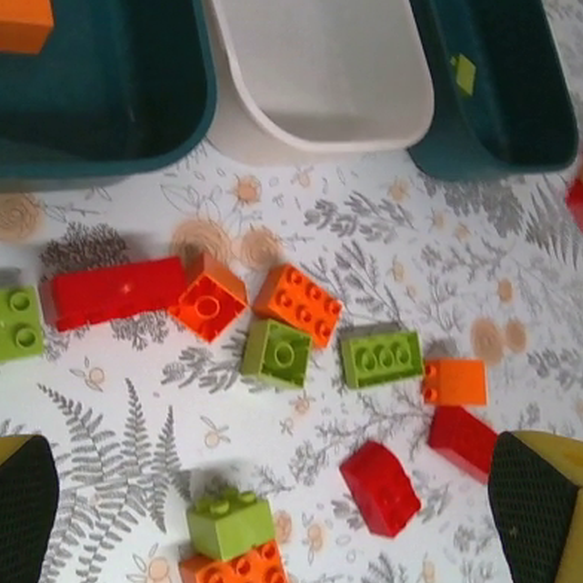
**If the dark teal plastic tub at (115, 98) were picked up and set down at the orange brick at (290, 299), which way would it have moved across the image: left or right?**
Right.

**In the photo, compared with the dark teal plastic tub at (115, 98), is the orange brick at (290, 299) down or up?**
Down.

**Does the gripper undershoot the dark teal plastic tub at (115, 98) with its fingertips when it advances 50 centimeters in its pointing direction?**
No.

